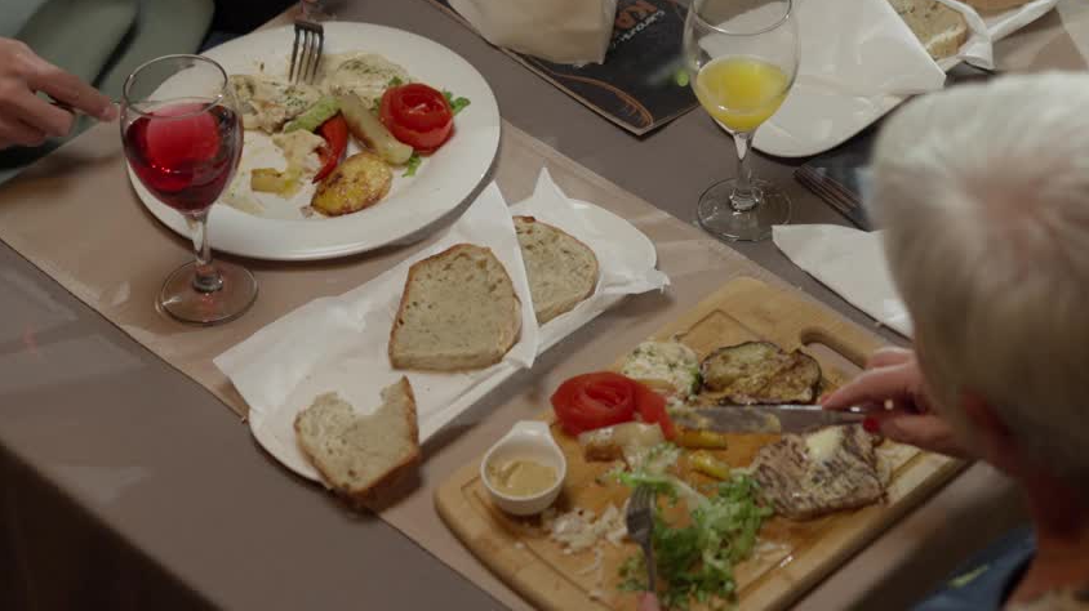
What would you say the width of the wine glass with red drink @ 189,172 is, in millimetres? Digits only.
68
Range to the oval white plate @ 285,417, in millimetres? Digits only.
1505
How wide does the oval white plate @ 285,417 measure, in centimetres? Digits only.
17.3
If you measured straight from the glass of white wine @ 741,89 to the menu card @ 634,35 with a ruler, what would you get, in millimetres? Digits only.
218
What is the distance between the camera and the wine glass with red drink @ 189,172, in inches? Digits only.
59.9
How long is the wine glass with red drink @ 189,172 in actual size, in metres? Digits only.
0.173
